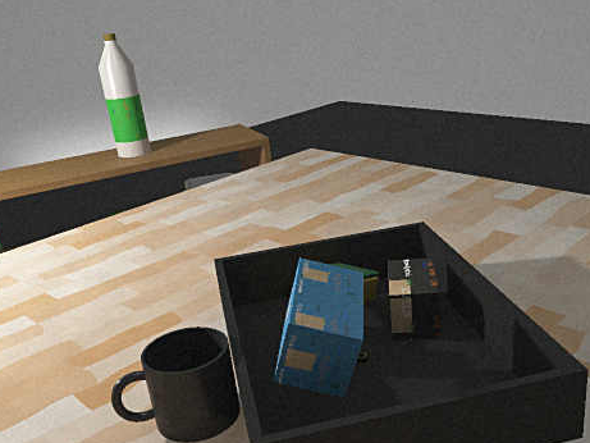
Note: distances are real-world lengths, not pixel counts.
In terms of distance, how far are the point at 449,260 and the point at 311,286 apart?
256 millimetres

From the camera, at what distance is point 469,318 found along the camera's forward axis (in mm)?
794

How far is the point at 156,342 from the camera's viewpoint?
27.14 inches

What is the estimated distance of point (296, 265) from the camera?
2.981 feet

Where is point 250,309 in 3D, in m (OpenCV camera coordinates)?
(-0.062, 0.120, 0.900)

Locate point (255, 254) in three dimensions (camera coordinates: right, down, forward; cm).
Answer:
(-5.4, 4.5, 89.3)

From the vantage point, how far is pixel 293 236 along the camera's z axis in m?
1.142

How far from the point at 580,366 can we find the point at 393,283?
25.9 cm

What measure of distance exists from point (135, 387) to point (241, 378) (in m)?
0.200

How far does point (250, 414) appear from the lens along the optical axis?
1.846 feet

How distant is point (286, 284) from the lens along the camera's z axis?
3.003 feet

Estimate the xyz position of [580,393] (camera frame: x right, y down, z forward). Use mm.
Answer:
(255, 154, 572)

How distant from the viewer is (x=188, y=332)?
0.705 metres

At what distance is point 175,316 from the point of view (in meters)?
0.911

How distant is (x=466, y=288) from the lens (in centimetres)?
78.7
